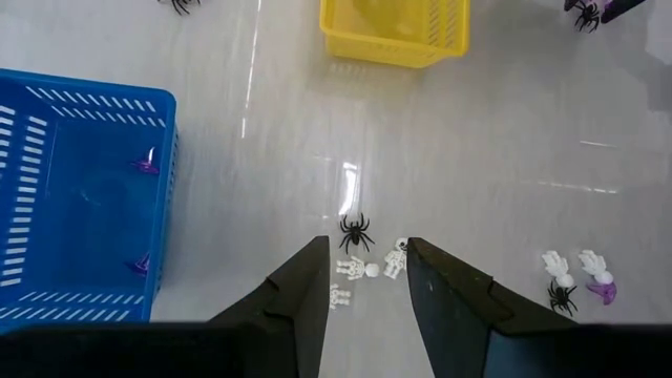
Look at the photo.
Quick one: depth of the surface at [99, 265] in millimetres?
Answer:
About 250 mm.
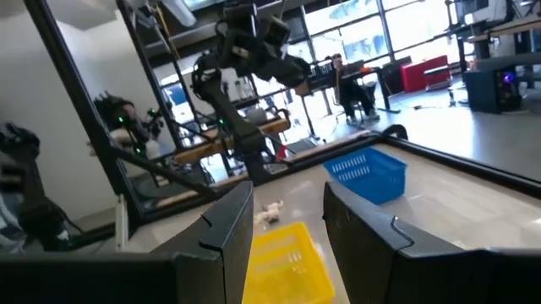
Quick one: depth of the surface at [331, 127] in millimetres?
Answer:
About 3574 mm.
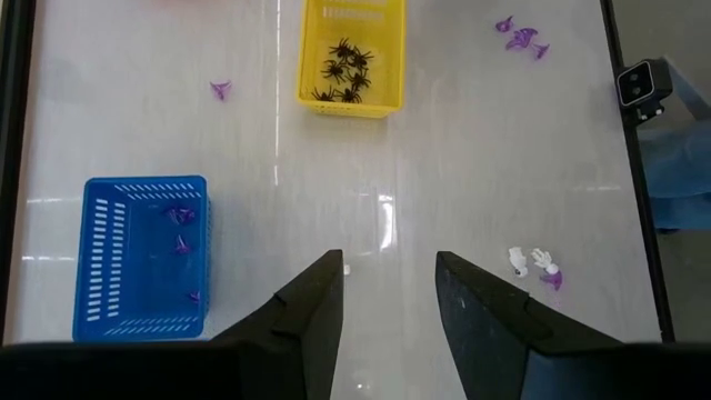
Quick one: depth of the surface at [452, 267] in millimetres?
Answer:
About 92 mm.
